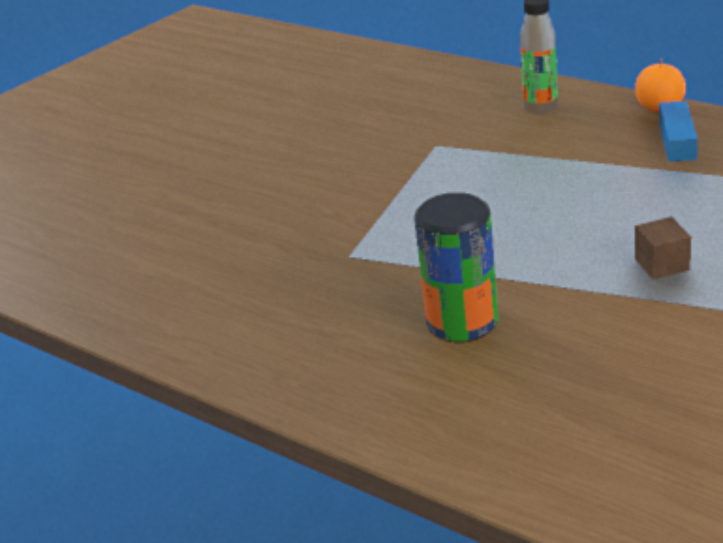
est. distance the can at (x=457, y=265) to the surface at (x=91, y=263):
17.0 in.
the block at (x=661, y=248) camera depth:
39.1 in.
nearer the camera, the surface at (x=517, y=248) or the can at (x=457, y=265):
The can at (x=457, y=265).
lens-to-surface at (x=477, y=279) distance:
36.8 in.
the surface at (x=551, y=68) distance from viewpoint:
51.2 in.
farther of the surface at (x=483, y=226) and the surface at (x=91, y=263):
The surface at (x=91, y=263).
